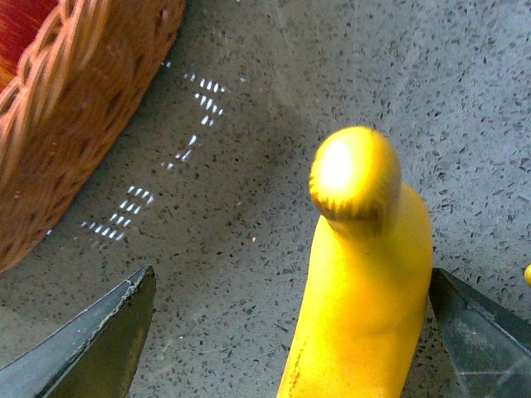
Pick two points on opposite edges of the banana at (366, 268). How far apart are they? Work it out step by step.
Physical span: about 3.3 cm
Edges: (309, 260), (430, 278)
Apparent span = sqrt((430 - 309)^2 + (278 - 260)^2) = 122 px
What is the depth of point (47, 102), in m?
0.105
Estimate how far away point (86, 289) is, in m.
0.173
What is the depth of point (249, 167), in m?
0.157
